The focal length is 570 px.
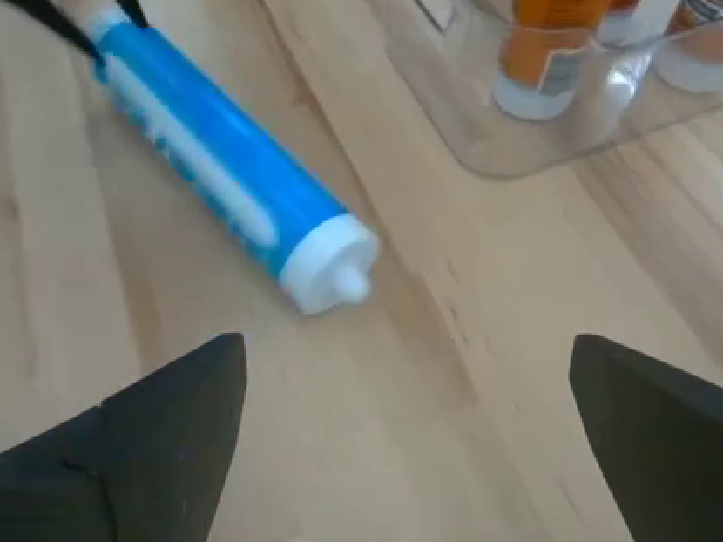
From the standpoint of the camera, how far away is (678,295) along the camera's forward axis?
284 mm

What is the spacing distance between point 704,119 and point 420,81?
175 millimetres

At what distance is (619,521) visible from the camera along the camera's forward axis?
233 millimetres

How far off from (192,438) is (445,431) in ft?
0.623

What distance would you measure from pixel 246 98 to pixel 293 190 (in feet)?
0.458

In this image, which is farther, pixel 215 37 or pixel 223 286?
pixel 215 37

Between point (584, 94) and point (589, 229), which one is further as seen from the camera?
point (589, 229)

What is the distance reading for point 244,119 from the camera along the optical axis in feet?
0.879

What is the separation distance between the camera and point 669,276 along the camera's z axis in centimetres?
28.9

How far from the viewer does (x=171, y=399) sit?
75 mm

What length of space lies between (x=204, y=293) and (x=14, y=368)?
0.096 meters

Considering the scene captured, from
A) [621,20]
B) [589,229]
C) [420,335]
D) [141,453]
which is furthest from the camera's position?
[621,20]

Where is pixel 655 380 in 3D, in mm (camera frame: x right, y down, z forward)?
(43, 16, 83)

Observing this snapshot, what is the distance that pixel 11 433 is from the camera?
0.839 feet

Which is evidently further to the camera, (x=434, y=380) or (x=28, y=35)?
(x=28, y=35)

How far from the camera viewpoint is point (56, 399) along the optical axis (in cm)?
26.3

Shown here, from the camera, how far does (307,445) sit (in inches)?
9.88

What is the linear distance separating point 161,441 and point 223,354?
0.025 m

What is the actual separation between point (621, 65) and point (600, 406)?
0.703 ft

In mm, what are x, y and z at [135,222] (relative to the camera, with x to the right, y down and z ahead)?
(-125, -27, 311)

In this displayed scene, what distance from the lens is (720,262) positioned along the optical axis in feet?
0.958

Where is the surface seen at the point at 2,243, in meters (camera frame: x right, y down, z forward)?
(-0.197, -0.015, 0.307)

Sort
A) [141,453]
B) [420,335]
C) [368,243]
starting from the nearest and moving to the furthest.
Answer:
1. [141,453]
2. [368,243]
3. [420,335]
